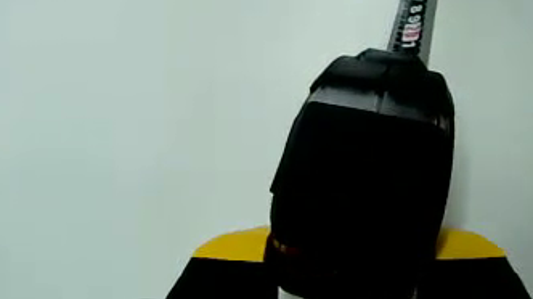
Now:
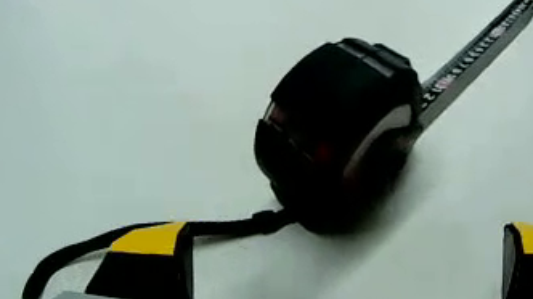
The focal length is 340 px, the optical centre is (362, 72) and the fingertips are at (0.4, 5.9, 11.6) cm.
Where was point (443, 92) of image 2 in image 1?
[419, 43]
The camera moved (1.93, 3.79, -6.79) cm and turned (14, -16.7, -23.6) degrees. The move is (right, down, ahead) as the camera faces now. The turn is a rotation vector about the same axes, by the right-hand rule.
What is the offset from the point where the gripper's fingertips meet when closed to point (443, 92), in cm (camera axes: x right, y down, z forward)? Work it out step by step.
Same point in image 1: (419, 43)
Lens distortion: small
With the camera's turn undone = (419, 43) rotated by (-14, 16.7, 23.6) degrees = (519, 177)
Parallax in y = 177 - 92 = 85 px
Pixels from centre = 177 - 72 = 105 px
Depth = (focal length × move down - pixels from centre × move ahead) / parallax = (340 × 3.79 - 105 × (-6.79)) / 85 = (1288.6 - (-712.95)) / 85 = 2001.55 / 85 = 23.5 cm
Right of the camera = (x - centre x) × depth / focal length = (443 - 362) × 23.5 / 340 = 5.6 cm
Down from the camera = (y - centre y) × depth / focal length = (92 - 72) × 23.5 / 340 = 1.4 cm
From the fingertips = (right, down, depth) - fingertips = (5.6, 1.4, 23.5) - (0.4, 5.9, 11.6) = (5.2, -4.5, 11.9) cm
Would the fingertips close on that exact spot? no
